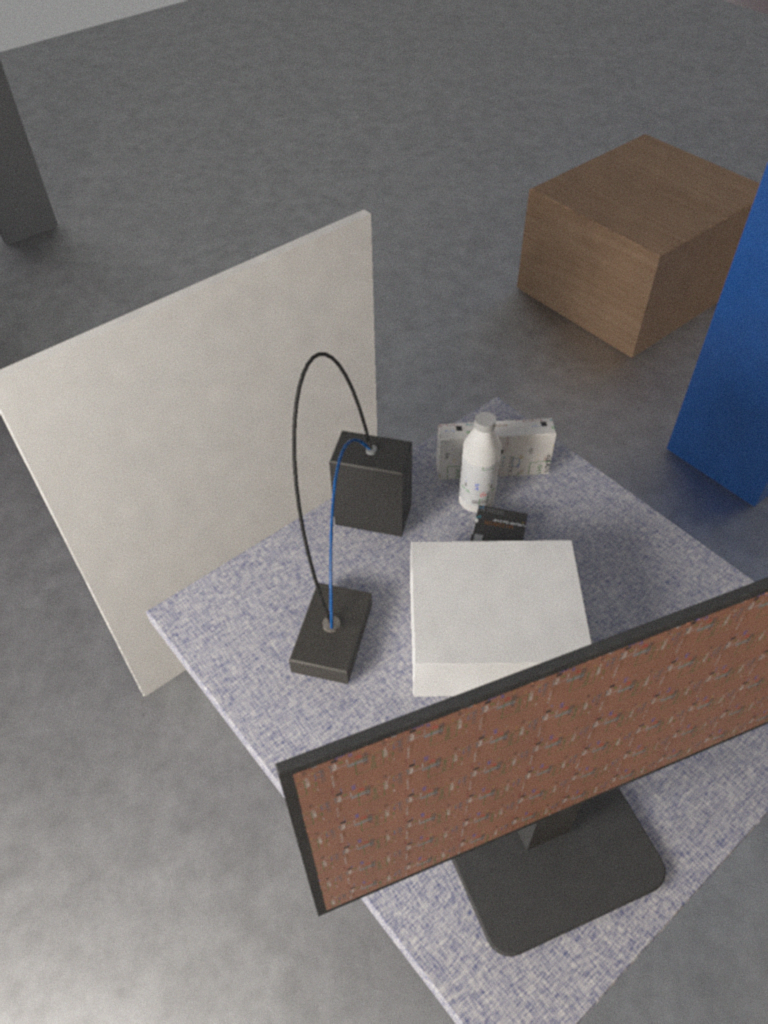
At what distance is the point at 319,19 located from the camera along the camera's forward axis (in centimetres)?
471.5

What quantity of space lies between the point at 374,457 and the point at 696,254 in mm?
1871

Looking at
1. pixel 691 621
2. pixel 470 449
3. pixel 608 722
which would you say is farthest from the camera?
pixel 470 449

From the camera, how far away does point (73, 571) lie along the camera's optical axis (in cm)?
216.5

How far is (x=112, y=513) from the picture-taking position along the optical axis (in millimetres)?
1505

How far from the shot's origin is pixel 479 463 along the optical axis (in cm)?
118.5

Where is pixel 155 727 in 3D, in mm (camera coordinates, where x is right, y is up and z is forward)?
(-526, -496, 1873)

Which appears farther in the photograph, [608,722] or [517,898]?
[517,898]

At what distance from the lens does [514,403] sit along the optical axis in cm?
256.7

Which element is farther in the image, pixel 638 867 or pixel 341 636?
pixel 341 636

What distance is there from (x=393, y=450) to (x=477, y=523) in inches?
6.88

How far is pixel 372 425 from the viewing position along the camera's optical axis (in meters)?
1.874

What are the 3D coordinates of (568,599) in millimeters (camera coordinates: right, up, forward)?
(240, -114, 1060)

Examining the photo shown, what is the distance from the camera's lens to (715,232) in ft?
8.372

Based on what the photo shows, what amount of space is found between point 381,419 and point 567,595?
1.537m

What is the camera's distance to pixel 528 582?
1.078m

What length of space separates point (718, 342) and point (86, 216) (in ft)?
8.348
